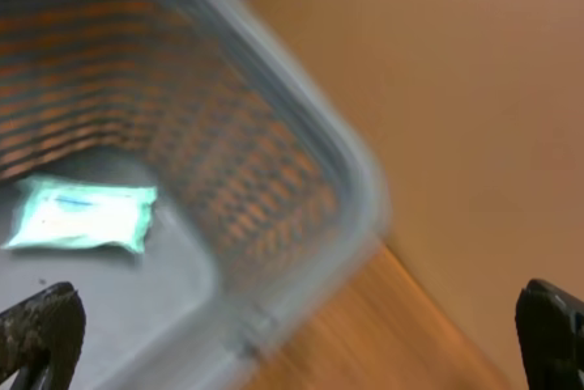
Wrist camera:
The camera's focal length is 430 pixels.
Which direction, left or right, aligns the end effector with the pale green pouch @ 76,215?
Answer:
Left, no doubt.
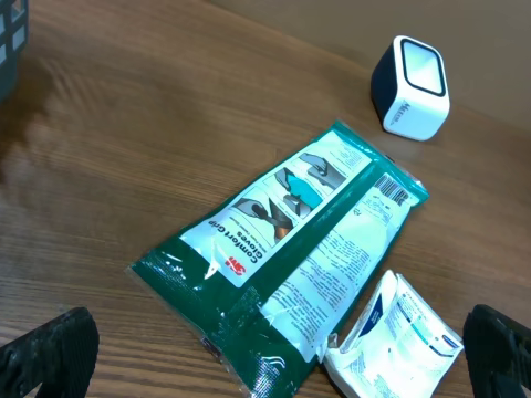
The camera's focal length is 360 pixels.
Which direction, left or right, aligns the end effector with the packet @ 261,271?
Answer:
Left, no doubt.
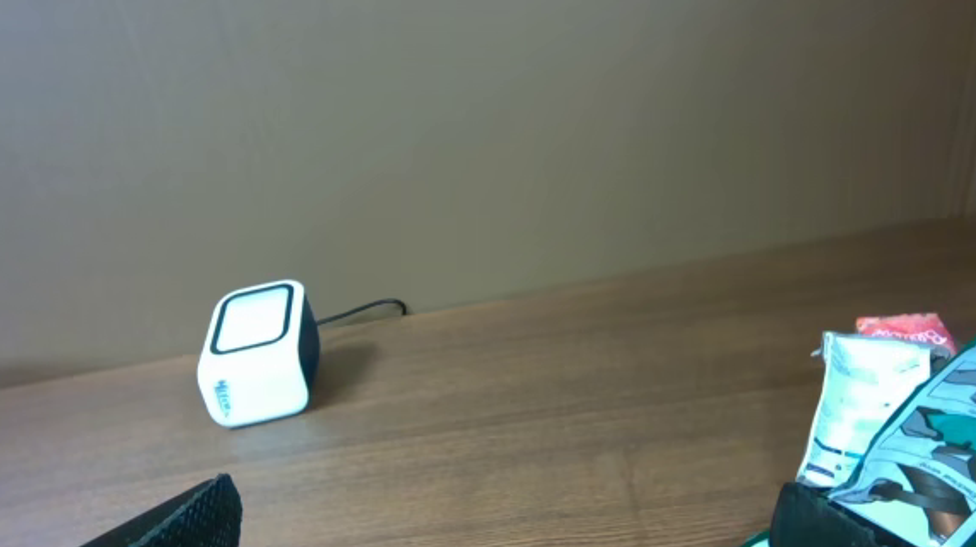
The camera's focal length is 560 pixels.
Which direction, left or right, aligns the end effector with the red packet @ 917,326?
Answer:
Right, no doubt.
